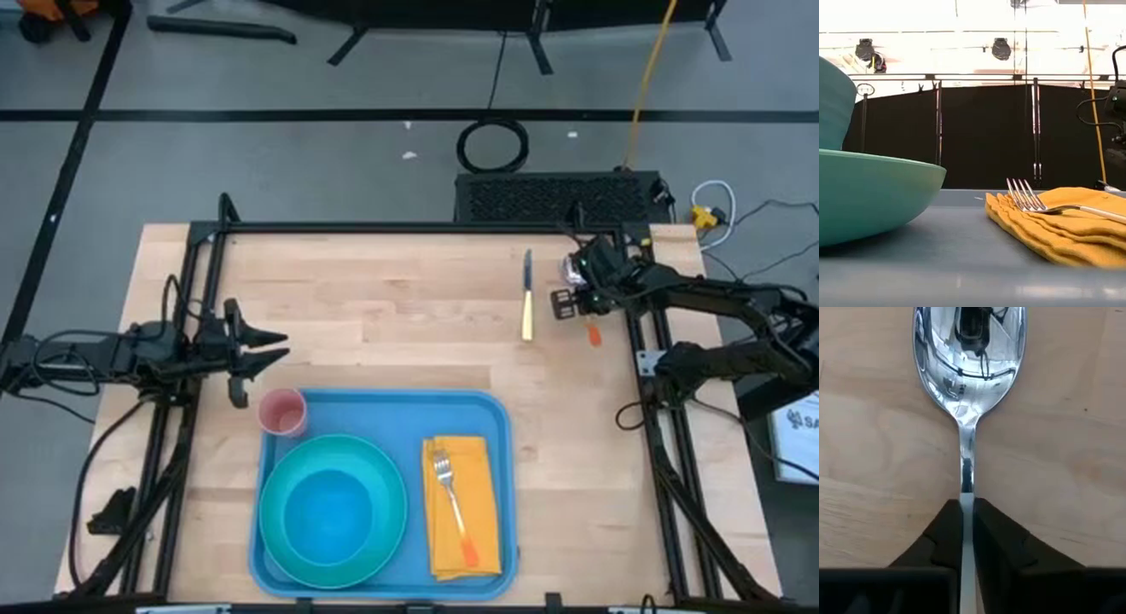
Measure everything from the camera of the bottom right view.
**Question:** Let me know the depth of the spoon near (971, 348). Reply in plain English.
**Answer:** Relative to the camera, the spoon near (971, 348) sits at a depth of 9 cm.

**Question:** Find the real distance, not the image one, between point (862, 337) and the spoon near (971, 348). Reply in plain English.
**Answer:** The Euclidean distance from point (862, 337) to the spoon near (971, 348) measures 4 cm.

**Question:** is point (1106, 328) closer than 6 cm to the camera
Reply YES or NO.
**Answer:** NO

